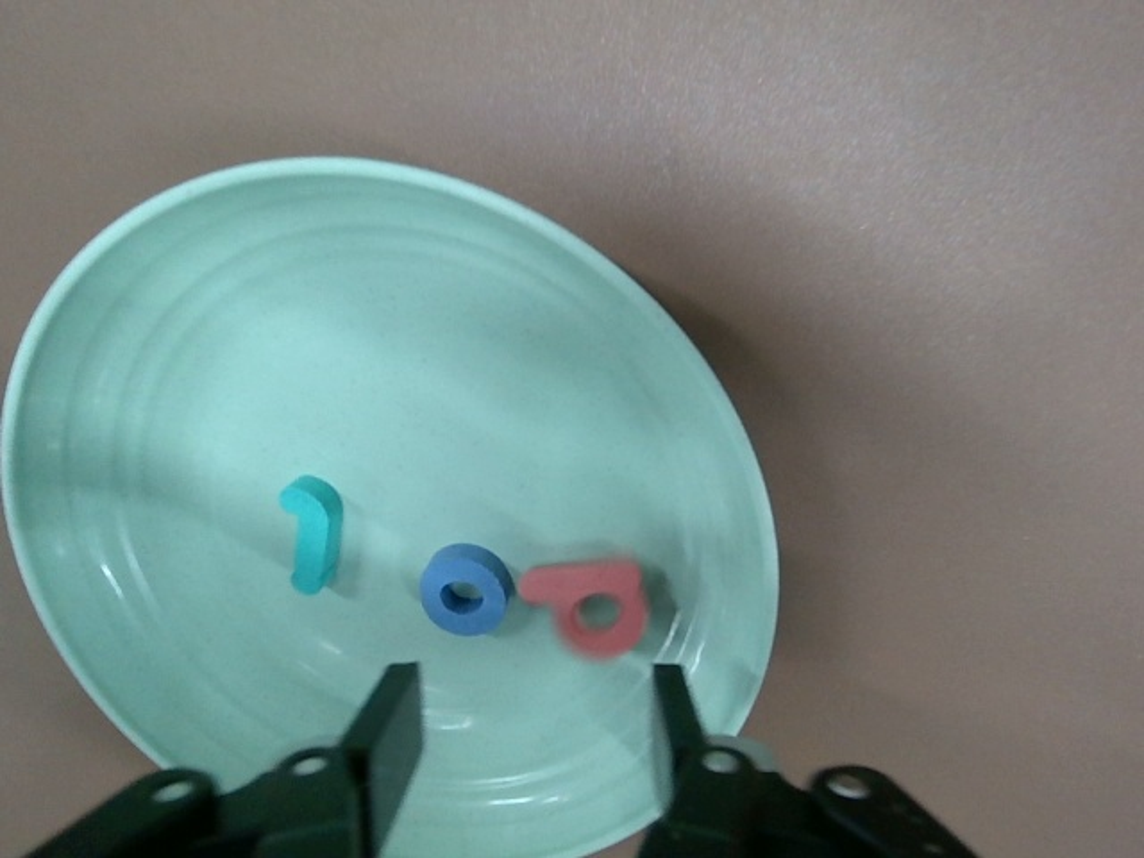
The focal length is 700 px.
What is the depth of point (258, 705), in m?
0.21
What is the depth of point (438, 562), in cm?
18.7
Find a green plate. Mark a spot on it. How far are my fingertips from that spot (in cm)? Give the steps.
Where the fingertips would meet: pixel (534, 698), depth ~ 16.4 cm
Green plate: pixel (213, 286), depth ~ 17.0 cm
Forward = object depth - fingertip depth = 17.0 - 16.4 = 0.6 cm
Right of the fingertips ~ -7.9 cm
Down from the fingertips ~ -9.9 cm
Distance = sqrt(forward**2 + right**2 + down**2) = sqrt(0.6**2 + (-7.9)**2 + (-9.9)**2) = 12.7 cm
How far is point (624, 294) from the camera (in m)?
0.14
